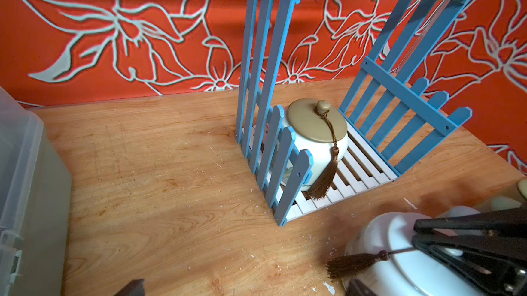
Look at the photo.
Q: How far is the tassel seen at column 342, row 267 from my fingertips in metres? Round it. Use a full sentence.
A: Measured at the fingertips, my distance to the tassel seen at column 342, row 267 is 0.23 m.
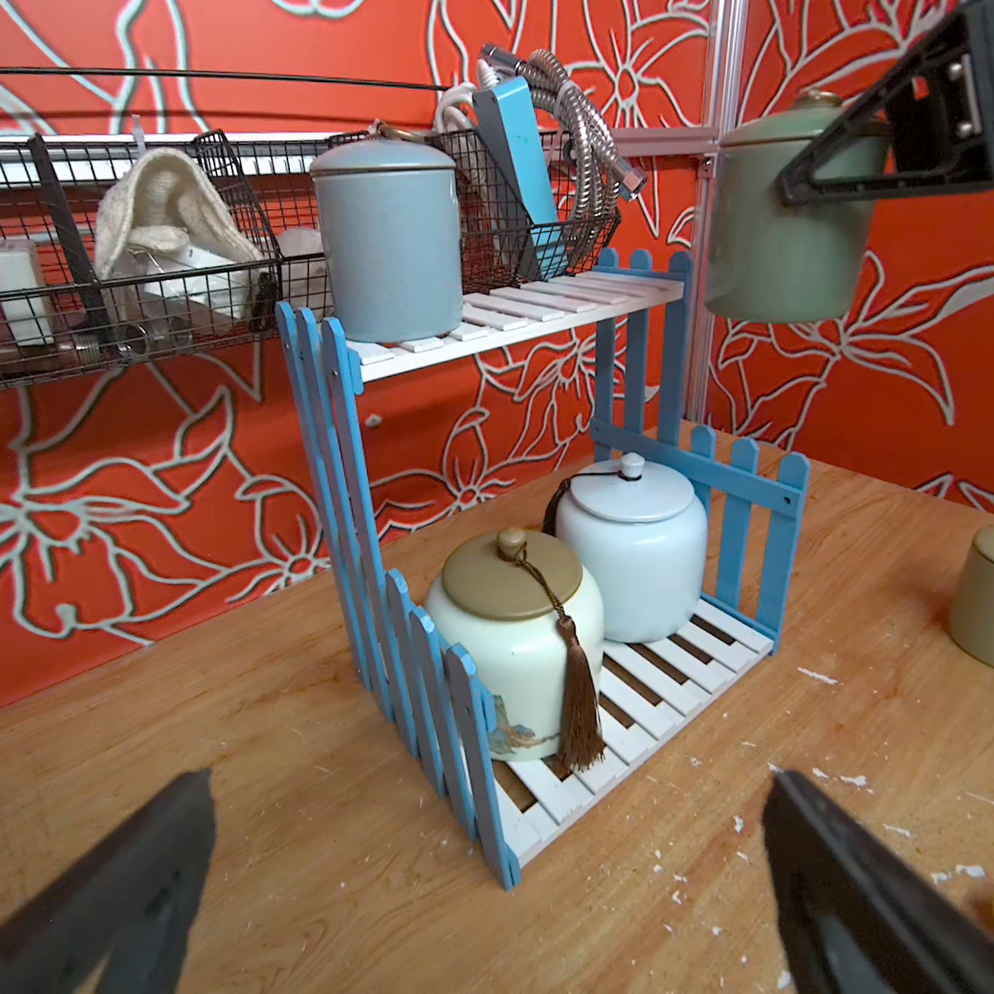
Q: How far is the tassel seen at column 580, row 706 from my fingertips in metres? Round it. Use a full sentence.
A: Measured at the fingertips, my distance to the tassel seen at column 580, row 706 is 0.27 m.
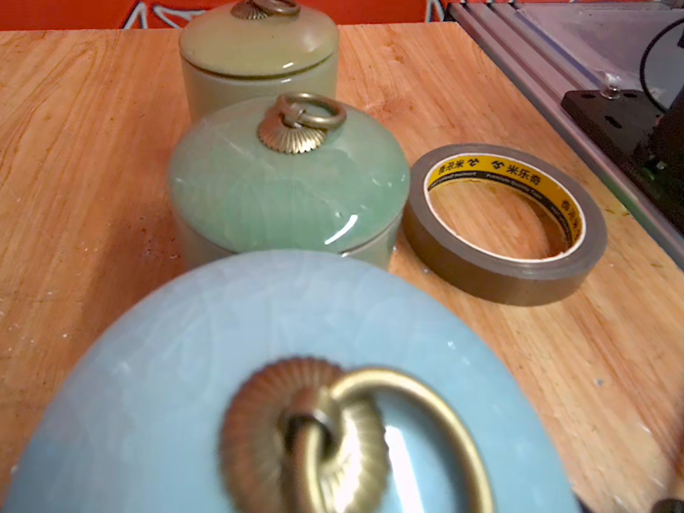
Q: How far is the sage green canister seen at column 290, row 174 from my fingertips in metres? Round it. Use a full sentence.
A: Measured at the fingertips, my distance to the sage green canister seen at column 290, row 174 is 0.06 m.
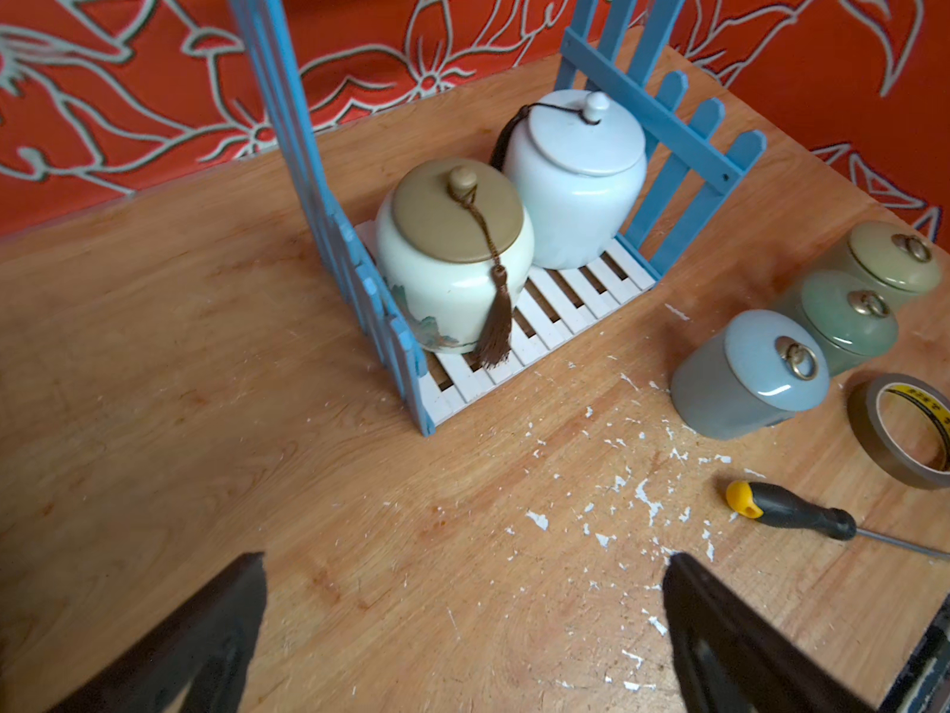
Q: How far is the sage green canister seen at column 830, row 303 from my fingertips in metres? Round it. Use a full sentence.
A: Measured at the fingertips, my distance to the sage green canister seen at column 830, row 303 is 0.39 m.
